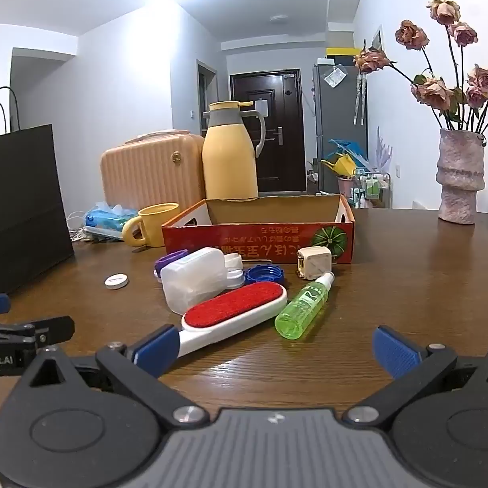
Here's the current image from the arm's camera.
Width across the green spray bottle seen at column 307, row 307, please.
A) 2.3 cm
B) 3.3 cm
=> B
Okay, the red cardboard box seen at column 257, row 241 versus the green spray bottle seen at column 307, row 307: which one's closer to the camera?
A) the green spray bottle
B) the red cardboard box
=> A
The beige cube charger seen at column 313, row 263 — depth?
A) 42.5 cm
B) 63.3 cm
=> A
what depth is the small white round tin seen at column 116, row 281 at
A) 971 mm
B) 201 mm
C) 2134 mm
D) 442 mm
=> D
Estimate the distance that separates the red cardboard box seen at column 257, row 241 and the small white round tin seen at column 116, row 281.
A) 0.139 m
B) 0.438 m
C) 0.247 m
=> C
